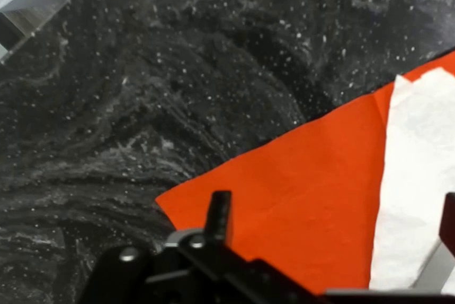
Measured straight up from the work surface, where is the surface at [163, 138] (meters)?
0.000 metres
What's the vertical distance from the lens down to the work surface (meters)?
0.193 metres
